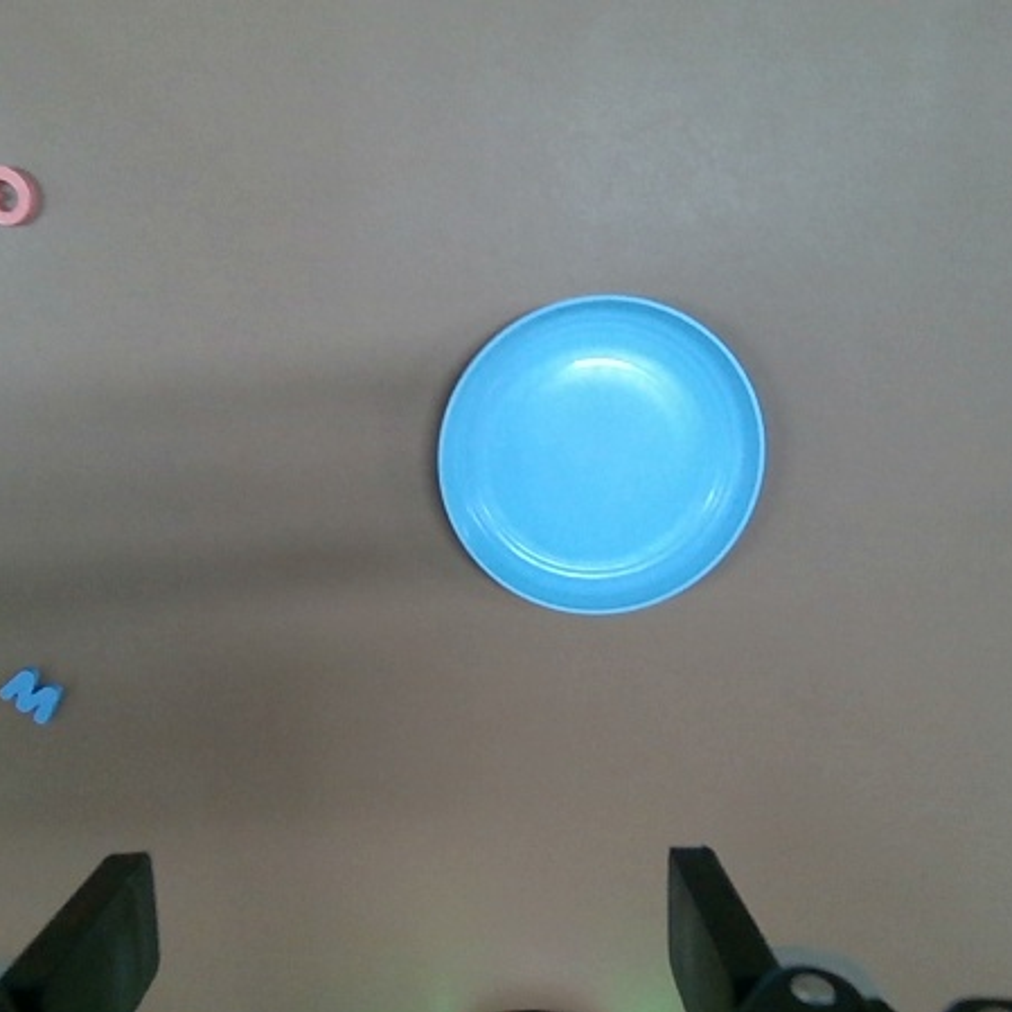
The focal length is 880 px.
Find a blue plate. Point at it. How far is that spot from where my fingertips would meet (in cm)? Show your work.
Where the fingertips would meet: pixel (414, 862), depth ≈ 16.4 cm
Blue plate: pixel (605, 440), depth ≈ 54.4 cm
Forward = object depth - fingertip depth = 54.4 - 16.4 = 38.0 cm
Right of the fingertips ≈ 9.4 cm
Down from the fingertips ≈ -12.4 cm
Total distance = √(forward² + right² + down²) = √(38.0² + 9.4² + (-12.4)²) = 41.1 cm
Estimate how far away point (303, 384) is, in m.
0.543
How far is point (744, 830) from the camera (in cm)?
62.9
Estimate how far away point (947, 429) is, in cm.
53.7
